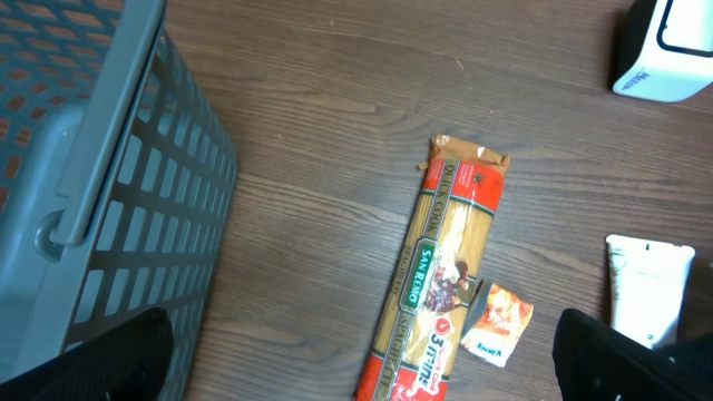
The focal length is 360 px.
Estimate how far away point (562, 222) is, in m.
0.420
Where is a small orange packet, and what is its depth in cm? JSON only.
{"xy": [498, 318], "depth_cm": 37.1}
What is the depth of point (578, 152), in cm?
43.5
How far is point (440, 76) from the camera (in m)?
0.450
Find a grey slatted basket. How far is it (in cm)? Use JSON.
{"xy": [119, 159], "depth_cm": 16.3}
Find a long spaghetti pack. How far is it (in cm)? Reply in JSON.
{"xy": [431, 291], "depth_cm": 37.1}
